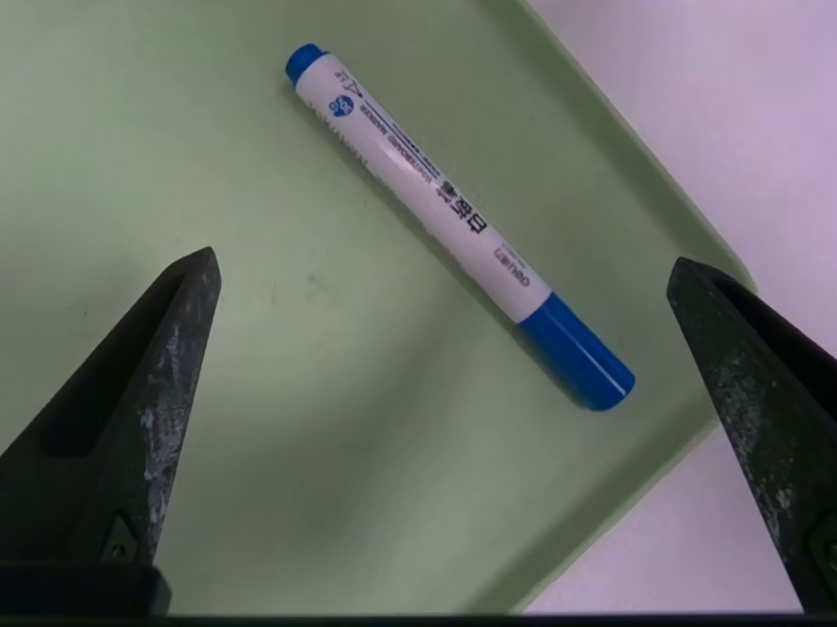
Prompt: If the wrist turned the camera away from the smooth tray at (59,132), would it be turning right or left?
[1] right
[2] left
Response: 1

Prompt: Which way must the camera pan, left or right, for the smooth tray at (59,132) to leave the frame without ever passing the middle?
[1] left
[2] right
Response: 2

